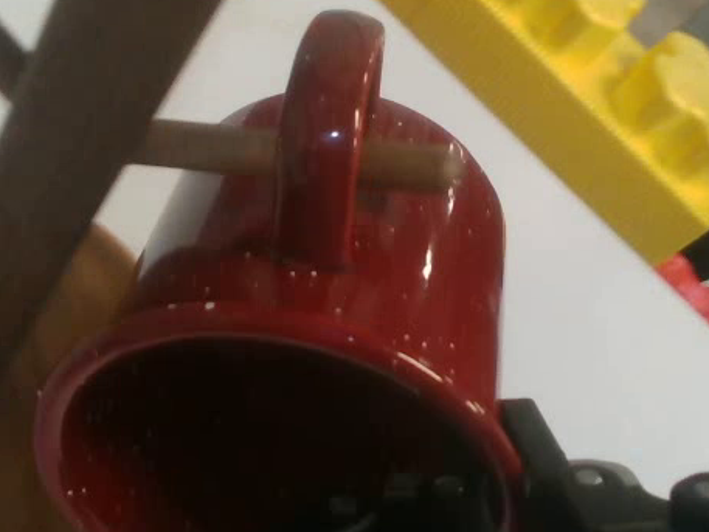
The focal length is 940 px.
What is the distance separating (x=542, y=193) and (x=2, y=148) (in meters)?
0.34

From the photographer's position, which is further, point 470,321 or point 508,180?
point 508,180

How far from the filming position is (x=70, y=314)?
291 mm

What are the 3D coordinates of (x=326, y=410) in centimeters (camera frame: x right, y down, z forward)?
(-0.6, 3.3, 21.4)

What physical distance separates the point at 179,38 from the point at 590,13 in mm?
678

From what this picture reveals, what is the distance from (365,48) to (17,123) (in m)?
0.07

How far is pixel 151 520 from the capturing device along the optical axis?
0.19m

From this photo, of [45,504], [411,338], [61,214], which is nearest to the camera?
[411,338]

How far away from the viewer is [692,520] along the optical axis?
0.13m

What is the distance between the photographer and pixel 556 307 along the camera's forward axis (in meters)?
0.43

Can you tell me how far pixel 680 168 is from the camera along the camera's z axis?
764 millimetres

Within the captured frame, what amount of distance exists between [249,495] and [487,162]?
11.58 inches

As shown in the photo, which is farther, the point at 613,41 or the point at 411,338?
the point at 613,41

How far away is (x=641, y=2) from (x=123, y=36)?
2.540 ft

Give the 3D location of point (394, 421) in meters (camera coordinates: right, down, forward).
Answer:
(0.009, 0.035, 0.209)

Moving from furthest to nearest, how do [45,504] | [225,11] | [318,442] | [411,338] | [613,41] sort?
1. [613,41]
2. [225,11]
3. [45,504]
4. [318,442]
5. [411,338]

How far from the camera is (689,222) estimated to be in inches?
29.50

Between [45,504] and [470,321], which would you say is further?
[45,504]

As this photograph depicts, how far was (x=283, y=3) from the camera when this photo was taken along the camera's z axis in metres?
0.45

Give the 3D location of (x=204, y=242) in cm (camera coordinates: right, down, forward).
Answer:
(-2.5, -0.4, 15.4)

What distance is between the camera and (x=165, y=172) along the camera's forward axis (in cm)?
35.1

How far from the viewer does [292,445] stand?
0.701 ft

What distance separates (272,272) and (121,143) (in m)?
0.05
